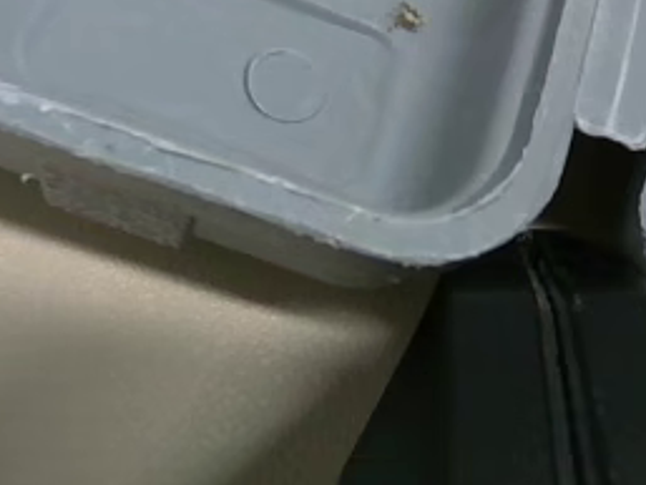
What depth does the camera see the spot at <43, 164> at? 81 millimetres.
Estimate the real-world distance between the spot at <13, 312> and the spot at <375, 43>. 41 millimetres.
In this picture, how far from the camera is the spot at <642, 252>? 79 millimetres.
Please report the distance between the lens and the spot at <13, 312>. 87 millimetres.
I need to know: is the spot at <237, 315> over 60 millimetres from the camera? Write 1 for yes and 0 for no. 1
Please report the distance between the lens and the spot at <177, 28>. 93 millimetres.
